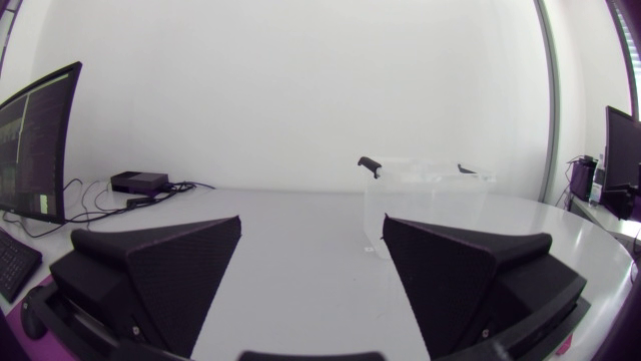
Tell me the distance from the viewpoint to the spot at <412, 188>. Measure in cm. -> approx. 35 cm
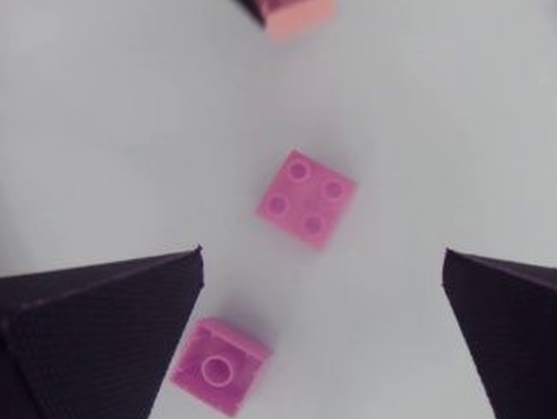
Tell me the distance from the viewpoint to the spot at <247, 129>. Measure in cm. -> approx. 19 cm
